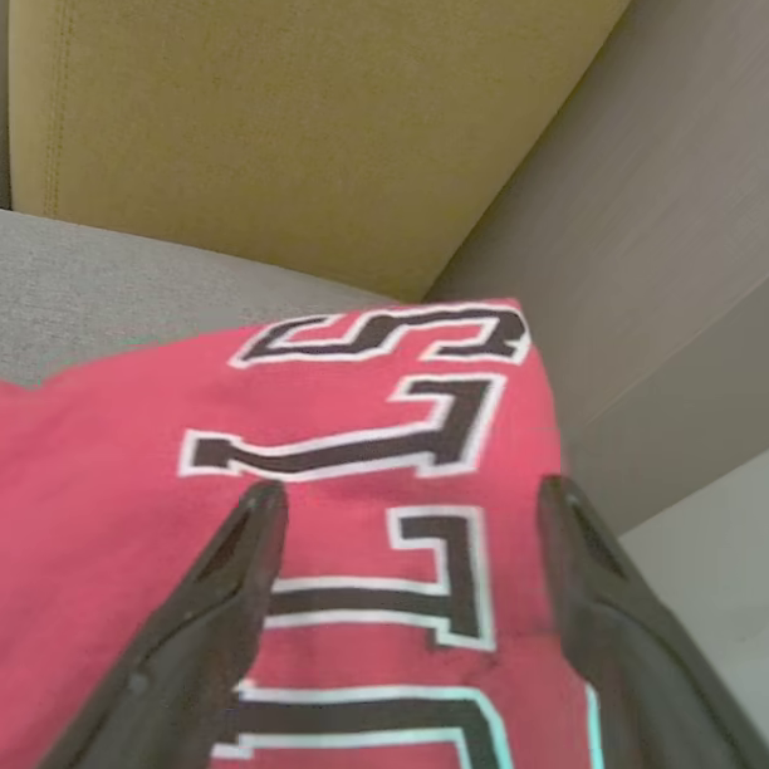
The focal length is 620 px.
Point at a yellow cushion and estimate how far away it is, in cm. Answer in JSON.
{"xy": [284, 99], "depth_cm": 33.1}
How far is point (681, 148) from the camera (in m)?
0.352
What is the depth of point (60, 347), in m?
0.240
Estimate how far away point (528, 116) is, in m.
0.379
